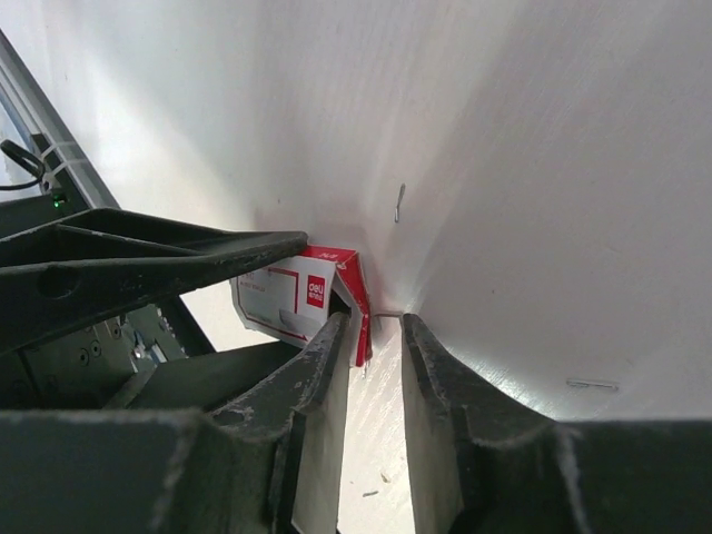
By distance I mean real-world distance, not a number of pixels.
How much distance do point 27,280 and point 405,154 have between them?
0.326ft

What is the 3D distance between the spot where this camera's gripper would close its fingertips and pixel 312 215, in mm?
49

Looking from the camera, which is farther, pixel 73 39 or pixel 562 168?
pixel 73 39

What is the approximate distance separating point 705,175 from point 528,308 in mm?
49

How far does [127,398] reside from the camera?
0.572ft

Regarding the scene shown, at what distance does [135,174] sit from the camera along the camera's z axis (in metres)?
0.304

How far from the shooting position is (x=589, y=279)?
0.103 metres

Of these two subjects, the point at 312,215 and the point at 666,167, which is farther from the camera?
the point at 312,215

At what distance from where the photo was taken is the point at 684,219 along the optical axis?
86 millimetres

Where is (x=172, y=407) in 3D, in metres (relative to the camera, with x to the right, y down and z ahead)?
(-0.059, 0.046, 0.158)

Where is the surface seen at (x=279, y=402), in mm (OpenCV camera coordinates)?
(-13, 23, 81)

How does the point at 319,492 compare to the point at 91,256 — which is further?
the point at 91,256

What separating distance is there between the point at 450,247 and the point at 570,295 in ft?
0.115

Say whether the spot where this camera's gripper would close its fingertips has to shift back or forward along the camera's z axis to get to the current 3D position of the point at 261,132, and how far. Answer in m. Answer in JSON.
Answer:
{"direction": "forward", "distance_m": 0.035}

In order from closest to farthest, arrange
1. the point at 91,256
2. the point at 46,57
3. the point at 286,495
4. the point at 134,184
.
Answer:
the point at 286,495 < the point at 91,256 < the point at 134,184 < the point at 46,57

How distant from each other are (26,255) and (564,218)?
147 millimetres

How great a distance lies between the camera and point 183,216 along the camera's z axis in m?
0.267

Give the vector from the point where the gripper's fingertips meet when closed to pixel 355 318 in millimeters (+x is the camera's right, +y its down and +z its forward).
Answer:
(-6, 0, 9)

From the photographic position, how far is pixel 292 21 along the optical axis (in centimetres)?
15.3

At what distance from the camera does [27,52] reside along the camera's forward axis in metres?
0.418

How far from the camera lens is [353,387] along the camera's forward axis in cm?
18.9

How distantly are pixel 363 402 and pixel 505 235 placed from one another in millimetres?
99

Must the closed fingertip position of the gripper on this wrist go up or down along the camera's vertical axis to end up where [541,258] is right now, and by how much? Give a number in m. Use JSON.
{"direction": "up", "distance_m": 0.019}

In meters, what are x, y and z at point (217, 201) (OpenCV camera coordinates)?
(-0.066, -0.031, 0.231)

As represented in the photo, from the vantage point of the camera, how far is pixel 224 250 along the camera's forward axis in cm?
15.7

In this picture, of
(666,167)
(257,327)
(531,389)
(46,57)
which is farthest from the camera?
(46,57)

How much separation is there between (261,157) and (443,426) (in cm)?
14.8
